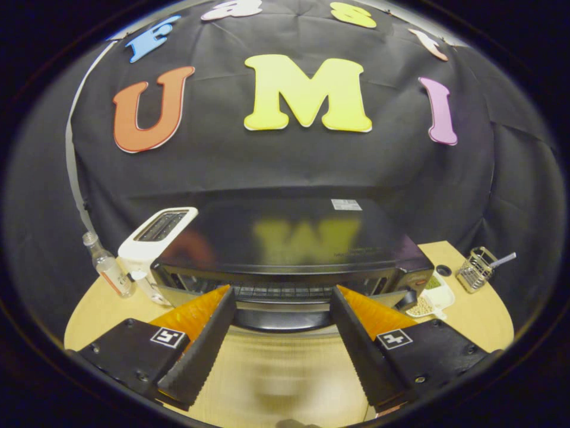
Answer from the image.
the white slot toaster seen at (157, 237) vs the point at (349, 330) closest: point at (349, 330)
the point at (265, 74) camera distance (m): 0.385
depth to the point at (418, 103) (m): 0.387
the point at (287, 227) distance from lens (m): 0.248
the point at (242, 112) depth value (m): 0.429
